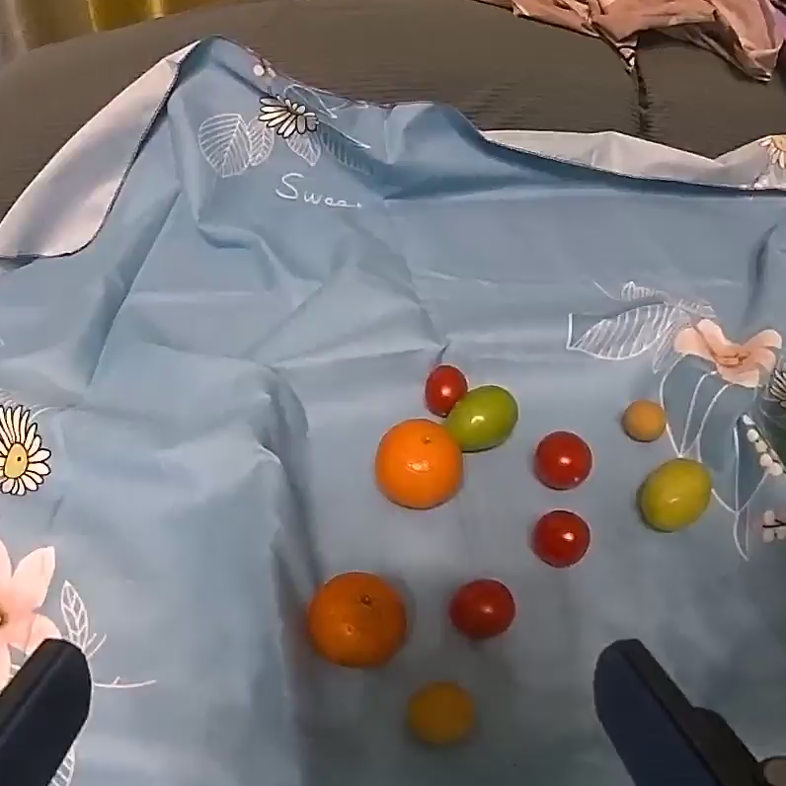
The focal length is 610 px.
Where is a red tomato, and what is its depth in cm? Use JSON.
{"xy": [482, 609], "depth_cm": 25.6}
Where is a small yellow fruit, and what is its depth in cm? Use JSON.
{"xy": [443, 707], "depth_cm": 22.9}
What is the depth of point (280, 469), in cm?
30.1
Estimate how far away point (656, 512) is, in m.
0.285
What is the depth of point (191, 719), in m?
0.242
